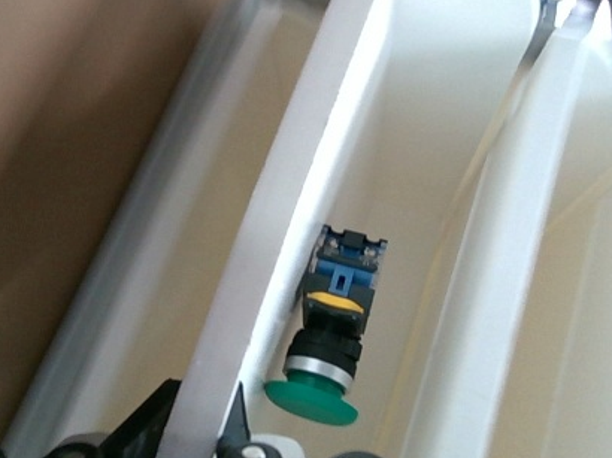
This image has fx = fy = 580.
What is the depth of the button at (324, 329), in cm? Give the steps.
Real size ≈ 7.6 cm
Edges: (307, 417), (344, 232)
Apparent size = √((344 - 307)² + (417 - 232)²) = 189 px
Depth = focal length · real size / apparent size = 580 · 7.6 / 189 = 23.3 cm
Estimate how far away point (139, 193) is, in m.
0.251
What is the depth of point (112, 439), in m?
0.126
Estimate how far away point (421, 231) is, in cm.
38.7
